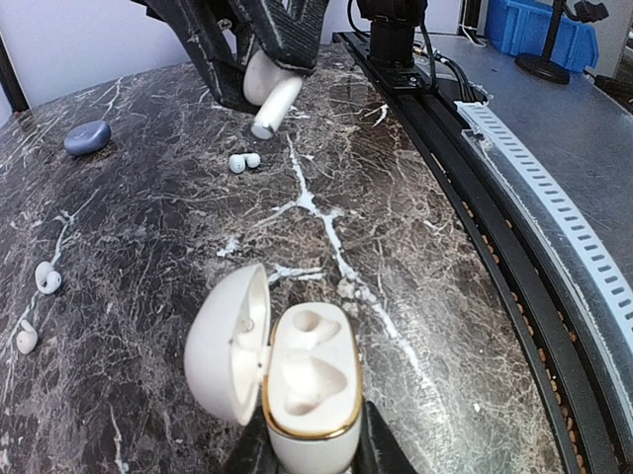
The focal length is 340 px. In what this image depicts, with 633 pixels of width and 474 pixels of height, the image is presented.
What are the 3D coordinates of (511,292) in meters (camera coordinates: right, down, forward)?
(0.134, 0.036, 0.194)

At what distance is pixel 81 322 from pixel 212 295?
0.175m

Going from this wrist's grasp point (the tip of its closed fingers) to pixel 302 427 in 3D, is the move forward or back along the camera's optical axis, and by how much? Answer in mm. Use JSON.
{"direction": "back", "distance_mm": 31}

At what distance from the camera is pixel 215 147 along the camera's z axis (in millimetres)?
316

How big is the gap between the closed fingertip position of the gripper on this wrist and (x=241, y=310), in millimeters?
44

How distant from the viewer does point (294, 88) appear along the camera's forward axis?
0.080 m

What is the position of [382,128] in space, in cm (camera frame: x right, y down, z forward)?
(7.5, -11.1, 32.5)

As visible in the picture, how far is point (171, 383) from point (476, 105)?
1.380 feet

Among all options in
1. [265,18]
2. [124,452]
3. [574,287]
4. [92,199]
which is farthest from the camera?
[92,199]

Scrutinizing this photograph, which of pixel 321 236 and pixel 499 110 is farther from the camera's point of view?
pixel 499 110

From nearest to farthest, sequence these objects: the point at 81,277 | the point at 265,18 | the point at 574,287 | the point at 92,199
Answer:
1. the point at 265,18
2. the point at 574,287
3. the point at 81,277
4. the point at 92,199

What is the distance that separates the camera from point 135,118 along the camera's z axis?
0.384 metres

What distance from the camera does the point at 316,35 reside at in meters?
0.083

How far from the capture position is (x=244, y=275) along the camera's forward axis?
0.297ft

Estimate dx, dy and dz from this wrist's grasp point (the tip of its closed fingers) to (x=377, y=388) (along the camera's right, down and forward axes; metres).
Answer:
(0.033, 0.024, 0.070)

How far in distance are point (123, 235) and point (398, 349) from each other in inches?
8.56

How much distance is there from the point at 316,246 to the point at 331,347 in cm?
14.4

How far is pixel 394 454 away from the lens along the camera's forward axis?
6.3cm

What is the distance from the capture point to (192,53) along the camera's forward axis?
85 mm

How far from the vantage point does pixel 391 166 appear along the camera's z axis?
0.925 ft

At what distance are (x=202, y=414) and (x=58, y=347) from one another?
4.59 inches

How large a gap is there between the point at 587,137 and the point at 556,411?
363 millimetres

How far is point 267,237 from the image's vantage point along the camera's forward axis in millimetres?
234

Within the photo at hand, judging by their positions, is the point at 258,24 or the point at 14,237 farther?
the point at 14,237

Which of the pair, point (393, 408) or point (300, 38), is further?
point (393, 408)

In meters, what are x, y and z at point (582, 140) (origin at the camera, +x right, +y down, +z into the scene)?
(0.340, -0.122, 0.314)

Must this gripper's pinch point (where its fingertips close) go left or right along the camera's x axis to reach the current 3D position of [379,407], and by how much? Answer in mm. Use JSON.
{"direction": "right", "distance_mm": 33}
